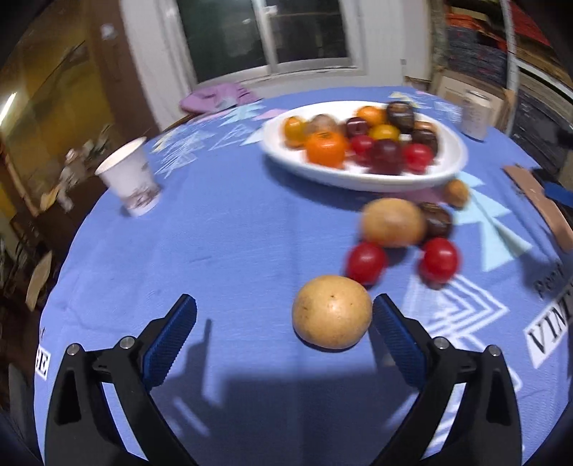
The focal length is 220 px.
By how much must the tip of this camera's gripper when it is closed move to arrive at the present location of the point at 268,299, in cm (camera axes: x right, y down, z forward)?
(-1.0, 0.7, 1.2)

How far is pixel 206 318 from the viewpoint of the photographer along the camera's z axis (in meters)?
0.138

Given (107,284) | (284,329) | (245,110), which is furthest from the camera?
(245,110)

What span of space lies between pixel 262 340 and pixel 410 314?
0.311ft

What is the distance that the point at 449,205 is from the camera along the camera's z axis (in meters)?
0.171

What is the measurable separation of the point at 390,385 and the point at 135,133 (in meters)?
1.357

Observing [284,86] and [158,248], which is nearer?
[158,248]

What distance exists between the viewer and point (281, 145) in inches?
10.23

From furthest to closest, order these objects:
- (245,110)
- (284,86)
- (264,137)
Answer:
(284,86) > (245,110) > (264,137)

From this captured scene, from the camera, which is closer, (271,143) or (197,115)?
(271,143)

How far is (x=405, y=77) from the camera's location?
1041mm

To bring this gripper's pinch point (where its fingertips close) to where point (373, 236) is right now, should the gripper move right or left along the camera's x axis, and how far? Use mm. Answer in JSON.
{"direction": "right", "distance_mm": 56}

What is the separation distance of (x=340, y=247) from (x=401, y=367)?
10.3cm

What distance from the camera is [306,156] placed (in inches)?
7.86

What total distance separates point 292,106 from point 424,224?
1.350 ft

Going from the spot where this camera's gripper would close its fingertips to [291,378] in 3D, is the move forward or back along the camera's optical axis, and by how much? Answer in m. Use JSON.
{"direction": "back", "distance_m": 0.025}

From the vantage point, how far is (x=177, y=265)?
0.176 m

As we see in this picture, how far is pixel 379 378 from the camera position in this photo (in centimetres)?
9.6

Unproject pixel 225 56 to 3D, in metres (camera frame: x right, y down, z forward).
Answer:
(-0.370, -1.153, 1.026)

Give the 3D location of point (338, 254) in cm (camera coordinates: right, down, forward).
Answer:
(4.0, 1.3, 15.8)

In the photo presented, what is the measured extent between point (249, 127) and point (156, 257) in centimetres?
29.9

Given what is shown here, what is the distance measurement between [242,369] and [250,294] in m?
0.053

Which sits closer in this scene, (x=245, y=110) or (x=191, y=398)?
(x=191, y=398)

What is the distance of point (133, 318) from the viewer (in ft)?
0.465

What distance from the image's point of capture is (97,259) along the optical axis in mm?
197

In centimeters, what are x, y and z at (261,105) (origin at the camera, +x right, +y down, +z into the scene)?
(-5.2, -31.0, 45.8)

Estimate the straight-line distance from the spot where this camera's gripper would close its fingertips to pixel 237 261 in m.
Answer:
0.054
